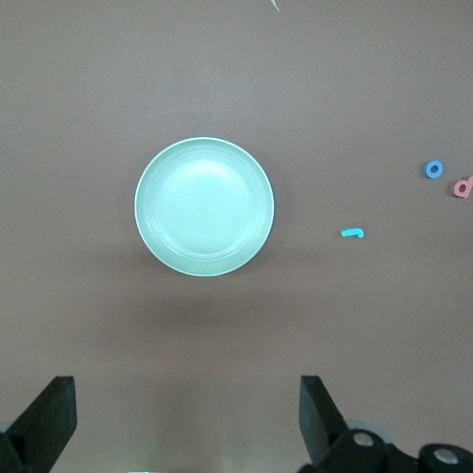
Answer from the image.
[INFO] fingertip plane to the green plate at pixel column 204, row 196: 40.1 cm.
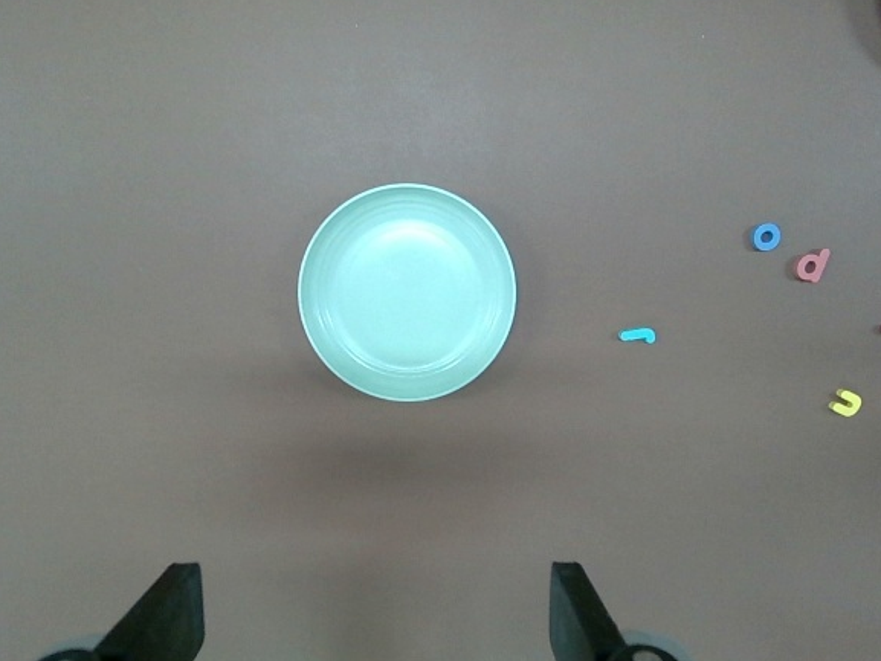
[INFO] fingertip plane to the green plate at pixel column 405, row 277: 39.8 cm.
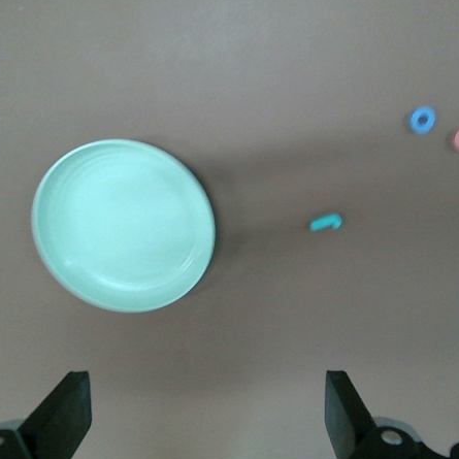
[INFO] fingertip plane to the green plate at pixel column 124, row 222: 29.3 cm.
